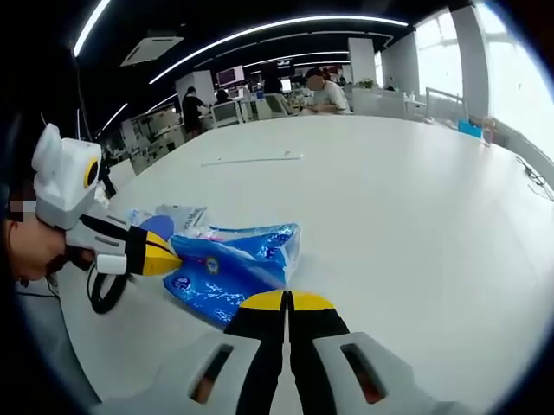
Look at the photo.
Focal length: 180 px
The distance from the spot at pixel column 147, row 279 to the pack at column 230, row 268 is 0.145 m.
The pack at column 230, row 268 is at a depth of 0.152 m.
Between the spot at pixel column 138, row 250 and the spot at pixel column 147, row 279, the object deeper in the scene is the spot at pixel column 147, row 279.
